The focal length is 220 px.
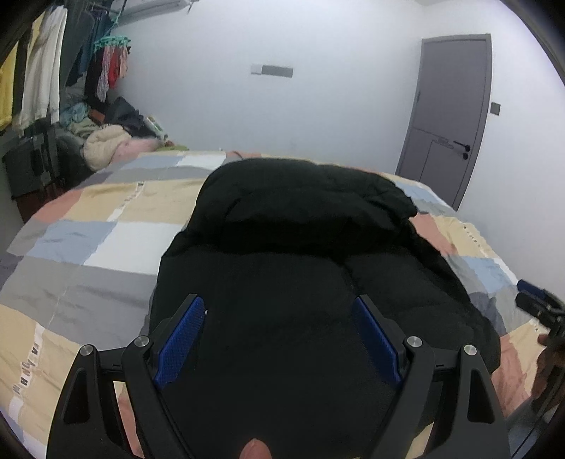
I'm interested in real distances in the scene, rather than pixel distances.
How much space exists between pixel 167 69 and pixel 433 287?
2.17 metres

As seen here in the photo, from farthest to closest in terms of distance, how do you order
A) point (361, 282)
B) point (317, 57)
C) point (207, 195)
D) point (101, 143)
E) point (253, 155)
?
point (317, 57)
point (101, 143)
point (253, 155)
point (207, 195)
point (361, 282)

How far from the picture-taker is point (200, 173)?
70.5cm

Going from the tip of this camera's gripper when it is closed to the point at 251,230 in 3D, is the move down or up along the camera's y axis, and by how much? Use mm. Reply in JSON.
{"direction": "up", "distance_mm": 45}

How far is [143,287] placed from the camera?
0.30 meters

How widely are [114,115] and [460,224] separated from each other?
92.08 inches

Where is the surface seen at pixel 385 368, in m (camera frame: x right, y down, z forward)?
(0.042, 0.052, 0.067)

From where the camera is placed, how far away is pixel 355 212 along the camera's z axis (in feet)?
1.09

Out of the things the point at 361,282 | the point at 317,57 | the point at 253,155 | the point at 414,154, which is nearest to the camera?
the point at 361,282

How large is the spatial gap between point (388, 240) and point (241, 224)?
0.30 meters

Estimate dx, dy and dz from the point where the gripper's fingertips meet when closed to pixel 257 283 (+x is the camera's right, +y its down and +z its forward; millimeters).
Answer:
(-28, 29, 160)

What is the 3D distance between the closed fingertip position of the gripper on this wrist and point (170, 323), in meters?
0.07

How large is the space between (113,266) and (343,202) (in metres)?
0.42

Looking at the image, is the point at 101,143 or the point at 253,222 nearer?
the point at 253,222

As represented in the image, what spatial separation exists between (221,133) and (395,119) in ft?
5.43

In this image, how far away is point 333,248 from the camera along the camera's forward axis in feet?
1.21

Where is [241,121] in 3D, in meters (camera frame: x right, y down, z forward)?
(-0.309, -0.980, 1.652)

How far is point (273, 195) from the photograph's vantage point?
32.9cm

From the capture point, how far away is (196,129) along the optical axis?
5.383ft

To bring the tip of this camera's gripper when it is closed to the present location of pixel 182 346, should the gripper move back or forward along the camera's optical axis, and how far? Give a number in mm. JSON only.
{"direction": "back", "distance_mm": 49}

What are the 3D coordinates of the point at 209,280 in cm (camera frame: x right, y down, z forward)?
(-9.6, 6.2, 29.4)

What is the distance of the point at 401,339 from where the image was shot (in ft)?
0.23

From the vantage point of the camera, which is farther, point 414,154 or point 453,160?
point 414,154

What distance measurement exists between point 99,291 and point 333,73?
204.4 centimetres

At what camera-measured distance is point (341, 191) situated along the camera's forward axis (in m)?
0.35

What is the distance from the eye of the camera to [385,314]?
9.79 inches
